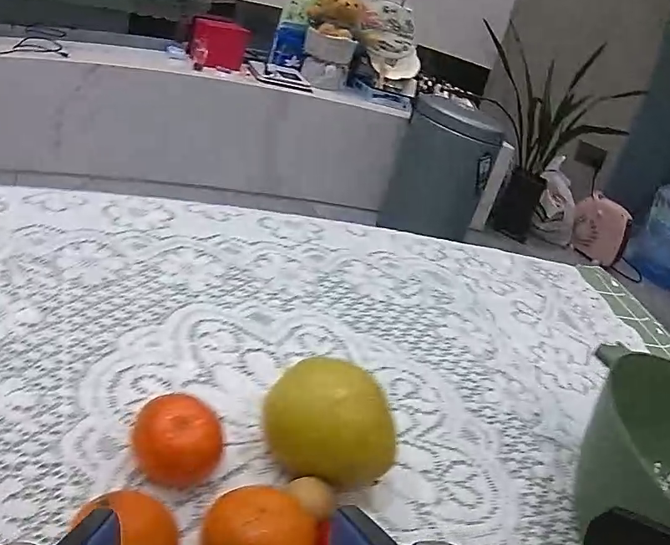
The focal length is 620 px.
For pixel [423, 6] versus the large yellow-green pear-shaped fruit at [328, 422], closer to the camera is the large yellow-green pear-shaped fruit at [328, 422].
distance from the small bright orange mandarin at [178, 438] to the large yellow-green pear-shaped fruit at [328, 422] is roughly 69 mm
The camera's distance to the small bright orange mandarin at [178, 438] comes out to 263 mm.
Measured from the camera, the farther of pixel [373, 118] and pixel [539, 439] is pixel [373, 118].
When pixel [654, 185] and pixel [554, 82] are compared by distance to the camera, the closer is pixel [554, 82].
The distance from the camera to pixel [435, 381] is 428 mm.
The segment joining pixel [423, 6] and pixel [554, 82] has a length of 540 mm.
